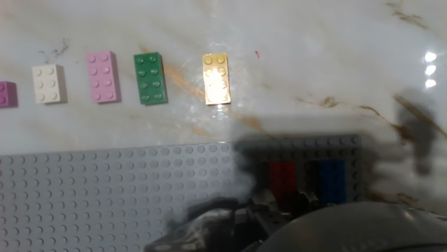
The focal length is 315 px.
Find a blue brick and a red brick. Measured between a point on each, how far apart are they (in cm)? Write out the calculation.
Blue brick: pixel (333, 180), depth ≈ 20.5 cm
Red brick: pixel (283, 177), depth ≈ 20.8 cm
Difference across the image ≈ 3.1 cm
Depth difference = 20.8 - 20.5 = 0.3 cm
Straight-line distance = √(difference across the image² + depth difference²) = √(3.1² + 0.3²) = 3.1 cm
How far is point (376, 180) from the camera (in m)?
0.216
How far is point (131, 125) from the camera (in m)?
0.214
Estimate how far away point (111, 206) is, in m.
0.213
